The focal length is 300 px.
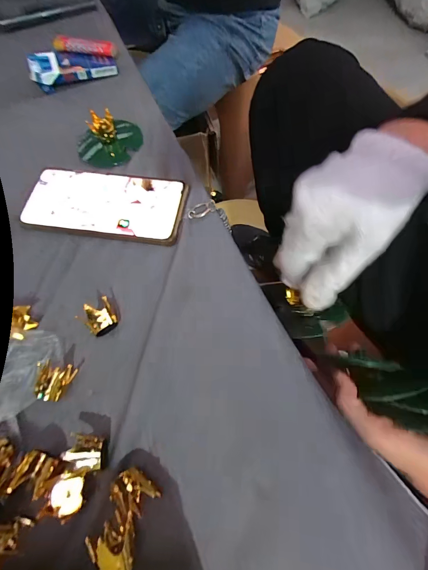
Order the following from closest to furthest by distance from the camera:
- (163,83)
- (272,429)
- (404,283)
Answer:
(272,429) → (404,283) → (163,83)

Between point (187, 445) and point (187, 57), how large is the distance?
736 mm

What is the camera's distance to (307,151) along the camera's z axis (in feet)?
1.57

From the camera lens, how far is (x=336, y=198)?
0.22 metres

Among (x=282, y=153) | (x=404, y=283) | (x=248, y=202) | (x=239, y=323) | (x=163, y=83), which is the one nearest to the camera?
(x=239, y=323)

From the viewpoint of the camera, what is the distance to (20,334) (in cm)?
24.9

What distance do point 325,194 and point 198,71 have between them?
606 millimetres

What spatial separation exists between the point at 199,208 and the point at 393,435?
26.3 centimetres

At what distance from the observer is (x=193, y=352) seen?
0.809ft

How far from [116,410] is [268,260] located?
0.49 m

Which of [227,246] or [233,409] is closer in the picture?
[233,409]

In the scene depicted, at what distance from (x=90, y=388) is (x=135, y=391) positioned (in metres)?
0.04

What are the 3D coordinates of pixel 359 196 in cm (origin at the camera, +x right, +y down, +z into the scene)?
(10.4, -6.4, 21.5)

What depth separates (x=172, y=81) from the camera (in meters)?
0.65

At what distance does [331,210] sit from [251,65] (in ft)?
2.27

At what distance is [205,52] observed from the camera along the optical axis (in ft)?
2.12

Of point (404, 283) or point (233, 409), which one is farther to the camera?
point (404, 283)

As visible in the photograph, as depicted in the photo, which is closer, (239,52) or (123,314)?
(123,314)

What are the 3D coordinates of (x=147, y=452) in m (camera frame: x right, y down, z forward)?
(-0.049, 0.122, 0.220)

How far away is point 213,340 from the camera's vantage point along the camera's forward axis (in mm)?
248

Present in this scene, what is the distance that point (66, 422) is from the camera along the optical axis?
23.3 centimetres

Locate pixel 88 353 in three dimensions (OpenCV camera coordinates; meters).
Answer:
(-0.106, 0.058, 0.254)

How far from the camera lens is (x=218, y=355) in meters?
0.24
